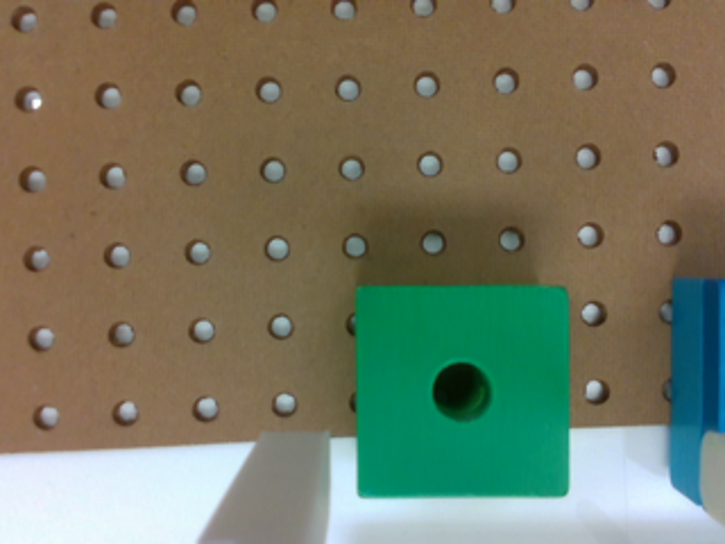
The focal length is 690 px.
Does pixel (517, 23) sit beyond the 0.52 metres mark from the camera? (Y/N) N
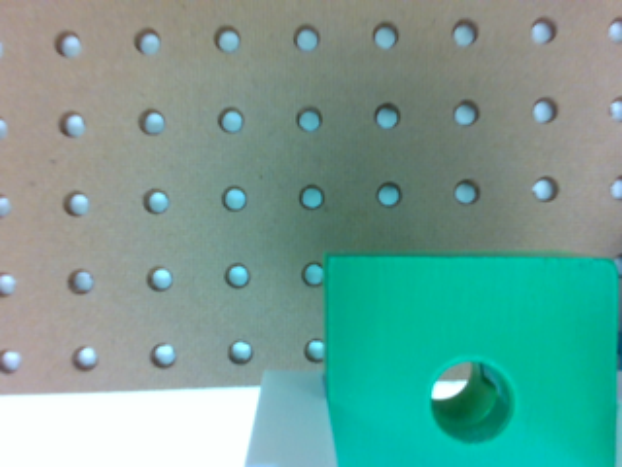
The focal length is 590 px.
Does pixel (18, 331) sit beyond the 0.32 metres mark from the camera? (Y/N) N
